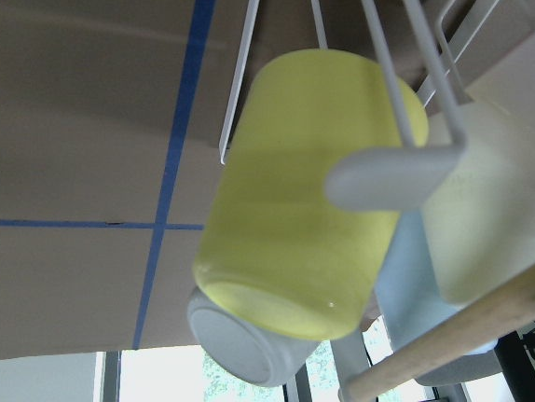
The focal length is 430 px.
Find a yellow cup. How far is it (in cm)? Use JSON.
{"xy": [287, 261], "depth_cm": 11.6}
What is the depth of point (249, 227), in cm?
12.3
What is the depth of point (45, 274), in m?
0.43
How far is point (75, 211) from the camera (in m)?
0.35
